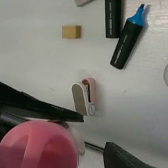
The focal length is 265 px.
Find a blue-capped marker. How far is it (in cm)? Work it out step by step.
Pixel: (126, 37)
Edge pixels: (116, 68), (142, 4)
Size in pixels = √((142 − 116)² + (68 − 4)²) = 69 px
Actual size ≈ 9.8 cm
Distance from the camera = focal length × actual size ÷ size in pixels = 265 × 9.8 ÷ 69 = 37.6 cm
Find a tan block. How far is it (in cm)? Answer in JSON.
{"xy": [71, 32], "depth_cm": 46.5}
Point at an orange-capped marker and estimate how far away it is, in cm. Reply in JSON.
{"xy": [111, 4], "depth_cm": 39.6}
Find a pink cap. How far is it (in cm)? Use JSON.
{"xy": [36, 163], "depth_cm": 13.0}
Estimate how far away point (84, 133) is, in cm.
50.6
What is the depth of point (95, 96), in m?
0.468
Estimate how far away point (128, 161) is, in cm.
11.0
